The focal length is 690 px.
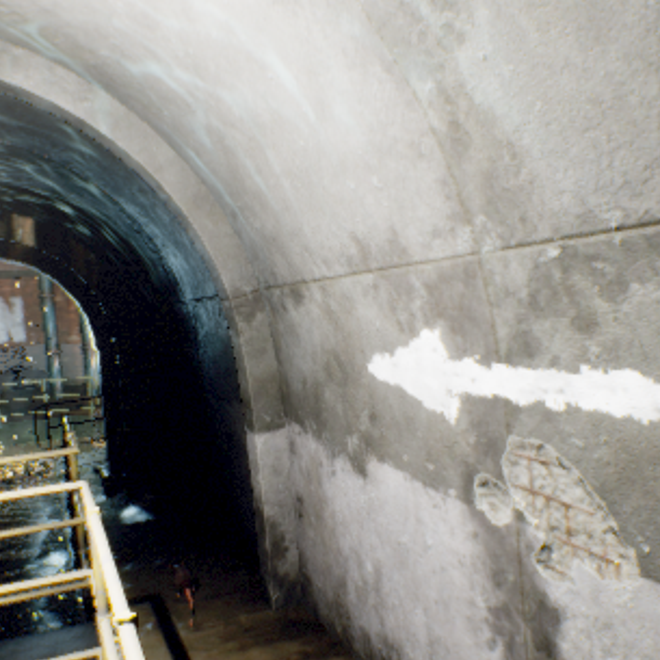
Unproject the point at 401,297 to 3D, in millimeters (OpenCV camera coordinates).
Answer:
(297, -130, 2978)

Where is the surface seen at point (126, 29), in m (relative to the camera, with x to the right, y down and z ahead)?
(-0.99, -1.45, 3.40)

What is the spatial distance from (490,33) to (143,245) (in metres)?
6.00

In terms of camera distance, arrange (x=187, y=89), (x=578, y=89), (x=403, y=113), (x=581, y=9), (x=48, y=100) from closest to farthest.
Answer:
(x=581, y=9), (x=578, y=89), (x=403, y=113), (x=187, y=89), (x=48, y=100)

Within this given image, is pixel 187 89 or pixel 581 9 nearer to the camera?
pixel 581 9

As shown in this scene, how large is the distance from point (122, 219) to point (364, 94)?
5.27m

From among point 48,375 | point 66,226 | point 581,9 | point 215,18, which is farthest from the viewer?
point 48,375

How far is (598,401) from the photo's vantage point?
6.73 feet

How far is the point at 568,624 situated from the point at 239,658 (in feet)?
8.15

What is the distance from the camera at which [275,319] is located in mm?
4580

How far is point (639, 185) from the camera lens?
1744mm

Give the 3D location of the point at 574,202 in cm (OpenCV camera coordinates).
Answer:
(66, -34, 195)

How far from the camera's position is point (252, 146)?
357 cm

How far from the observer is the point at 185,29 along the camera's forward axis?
10.1 feet

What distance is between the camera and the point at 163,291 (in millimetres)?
7925

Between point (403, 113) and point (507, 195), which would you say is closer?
point (507, 195)

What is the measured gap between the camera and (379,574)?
11.8 ft

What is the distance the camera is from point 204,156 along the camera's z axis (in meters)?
4.18

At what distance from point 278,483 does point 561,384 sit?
295 cm

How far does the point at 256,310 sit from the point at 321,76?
7.37 feet

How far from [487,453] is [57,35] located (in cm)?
317

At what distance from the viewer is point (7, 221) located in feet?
34.1

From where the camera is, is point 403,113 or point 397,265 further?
point 397,265
